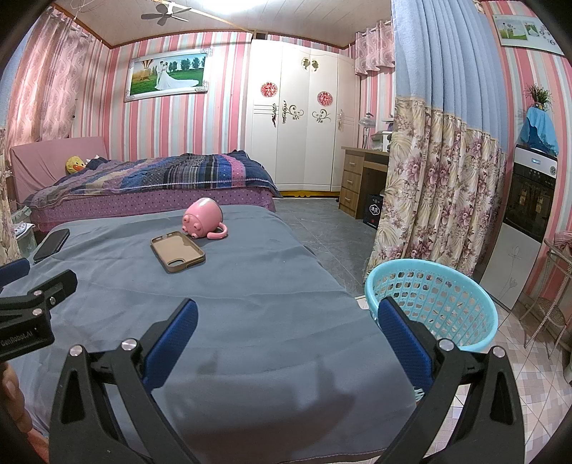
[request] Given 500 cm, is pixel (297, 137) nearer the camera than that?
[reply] yes
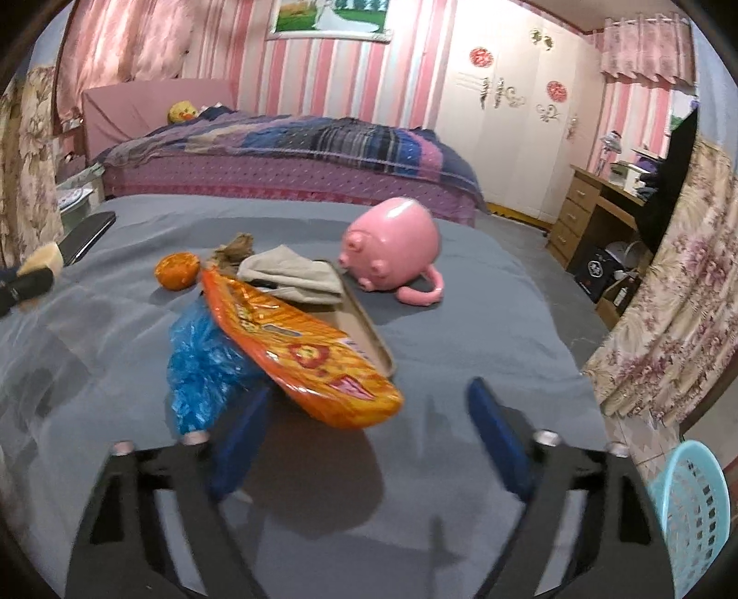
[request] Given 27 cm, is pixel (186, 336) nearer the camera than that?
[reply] yes
